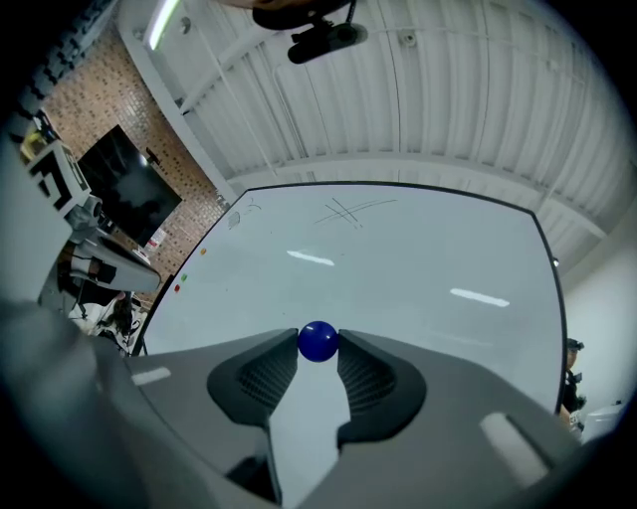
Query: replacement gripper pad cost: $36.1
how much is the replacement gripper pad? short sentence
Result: The replacement gripper pad costs $36.1.
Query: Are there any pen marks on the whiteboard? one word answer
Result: Yes
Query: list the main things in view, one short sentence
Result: I can see a gripper holding a blue ball, a whiteboard with some marks, a dark screen on a brick wall, a white ceiling and part of a person at the right.
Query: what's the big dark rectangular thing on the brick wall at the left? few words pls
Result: A wall-mounted TV screen
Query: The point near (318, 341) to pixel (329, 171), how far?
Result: 1.99 m
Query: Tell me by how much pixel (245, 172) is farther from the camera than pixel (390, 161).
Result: 1.13 m
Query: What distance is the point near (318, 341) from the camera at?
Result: 0.10 m
